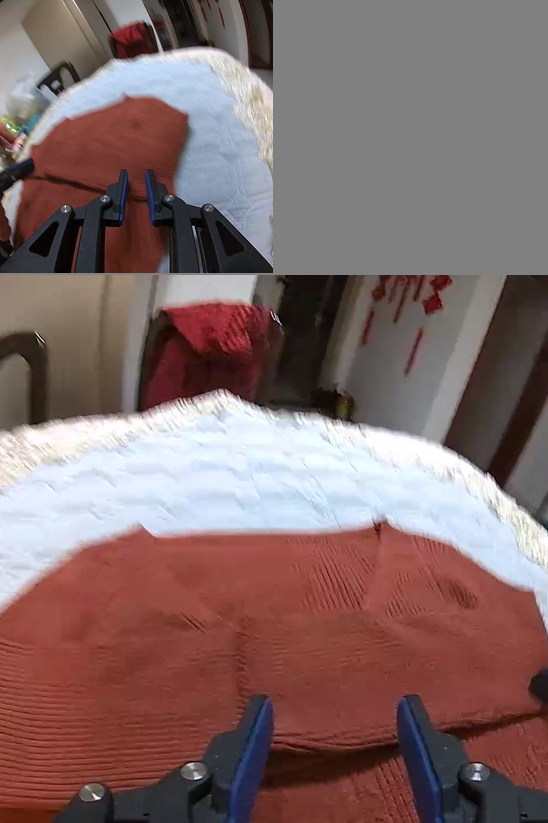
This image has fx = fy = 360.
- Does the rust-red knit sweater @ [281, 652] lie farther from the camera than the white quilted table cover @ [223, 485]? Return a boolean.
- false
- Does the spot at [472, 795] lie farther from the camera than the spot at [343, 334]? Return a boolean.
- false
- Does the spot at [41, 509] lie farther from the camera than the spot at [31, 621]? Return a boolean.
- true
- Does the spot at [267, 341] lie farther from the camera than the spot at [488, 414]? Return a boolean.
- false
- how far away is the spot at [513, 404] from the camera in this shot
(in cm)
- around 231.0 centimetres
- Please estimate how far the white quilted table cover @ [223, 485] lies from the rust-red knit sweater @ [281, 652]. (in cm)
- around 18.3 centimetres
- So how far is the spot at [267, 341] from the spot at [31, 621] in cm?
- around 90.0 centimetres
